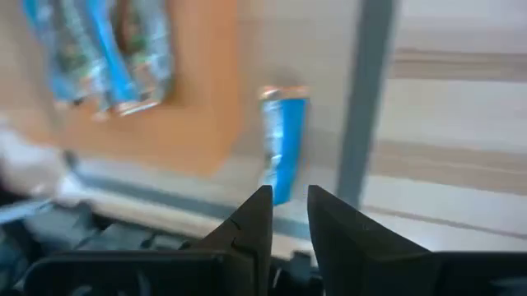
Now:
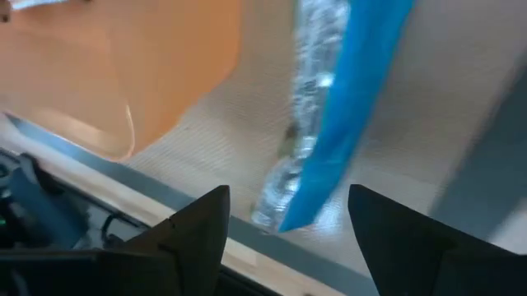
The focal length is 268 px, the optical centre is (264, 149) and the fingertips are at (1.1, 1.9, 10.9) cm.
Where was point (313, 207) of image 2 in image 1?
[286, 192]
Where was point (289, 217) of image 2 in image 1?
[274, 196]
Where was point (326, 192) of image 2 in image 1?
[290, 183]
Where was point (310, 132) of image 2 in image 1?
[278, 154]
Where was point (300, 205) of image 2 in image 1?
[280, 190]
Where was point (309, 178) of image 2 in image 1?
[280, 176]
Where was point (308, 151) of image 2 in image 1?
[278, 161]
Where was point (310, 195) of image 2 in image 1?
[283, 185]
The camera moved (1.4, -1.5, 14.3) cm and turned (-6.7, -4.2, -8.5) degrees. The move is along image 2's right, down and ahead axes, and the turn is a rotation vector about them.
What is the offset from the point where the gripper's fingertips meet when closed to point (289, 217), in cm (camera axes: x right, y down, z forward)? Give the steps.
Match in image 1: (274, 196)
Lens distortion: small
Corrected for the turn = (274, 196) rotated by (6.7, 4.2, 8.5) degrees = (289, 167)
Disparity in y = 167 − 217 = -50 px
Pixels from centre = 167 − 149 = 18 px
Depth = (focal length × move down − pixels from centre × move ahead) ÷ disparity = (268 × (-1.5) − 18 × 14.3) ÷ (-50) = (-402 − 257.4) ÷ (-50) = -659.4 ÷ (-50) = 13.2 cm
Right of the camera = (x − centre x) × depth ÷ focal length = (289 − 264) × 13.2 ÷ 268 = 1.2 cm
Down from the camera = (y − centre y) × depth ÷ focal length = (217 − 149) × 13.2 ÷ 268 = 3.3 cm
From the fingertips = (right, down, depth) − fingertips = (1.2, 3.3, 13.2) − (1.1, 1.9, 10.9) = (0.1, 1.4, 2.3) cm
Between the fingers? no
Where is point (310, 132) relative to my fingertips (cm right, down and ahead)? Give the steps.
Match in image 1: (278, 154)
Lens distortion: small, but the shift is too small to rely on once the turn is undone
Depth by eye ≈ 10.3 cm
Right of the camera = (x − centre x) × depth ÷ focal length = (310 − 264) × 10.3 ÷ 268 = 1.8 cm
Down from the camera = (y − centre y) × depth ÷ focal length = (132 − 149) × 10.3 ÷ 268 = -0.7 cm
From the fingertips = (right, down, depth) − fingertips = (1.8, -0.7, 10.3) − (1.1, 1.9, 10.9) = (0.7, -2.6, -0.6) cm
Between the fingers? no
